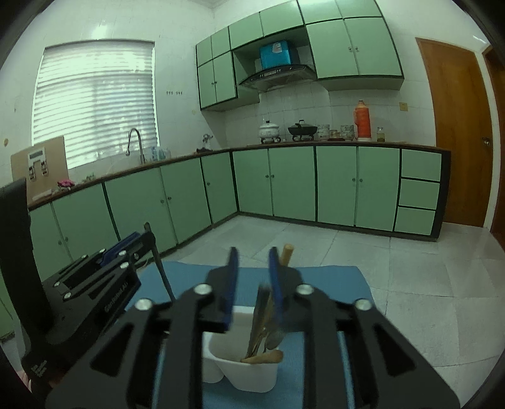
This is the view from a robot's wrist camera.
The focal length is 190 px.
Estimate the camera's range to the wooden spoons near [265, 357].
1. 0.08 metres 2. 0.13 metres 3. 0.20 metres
2
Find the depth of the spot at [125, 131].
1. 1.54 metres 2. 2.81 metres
1
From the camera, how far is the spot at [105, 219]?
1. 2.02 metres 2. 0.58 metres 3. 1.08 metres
3
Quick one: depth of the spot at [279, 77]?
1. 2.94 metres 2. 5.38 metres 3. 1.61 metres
3
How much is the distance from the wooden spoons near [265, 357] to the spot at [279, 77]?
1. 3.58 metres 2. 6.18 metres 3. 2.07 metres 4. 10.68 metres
3
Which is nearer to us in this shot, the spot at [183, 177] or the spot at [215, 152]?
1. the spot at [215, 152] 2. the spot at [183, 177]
2
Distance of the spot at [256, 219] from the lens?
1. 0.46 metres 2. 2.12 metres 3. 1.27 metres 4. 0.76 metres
2
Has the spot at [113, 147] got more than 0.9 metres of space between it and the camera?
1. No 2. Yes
2
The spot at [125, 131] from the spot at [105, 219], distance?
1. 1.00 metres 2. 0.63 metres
1
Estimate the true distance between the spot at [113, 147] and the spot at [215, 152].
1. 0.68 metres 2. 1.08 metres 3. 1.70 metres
2
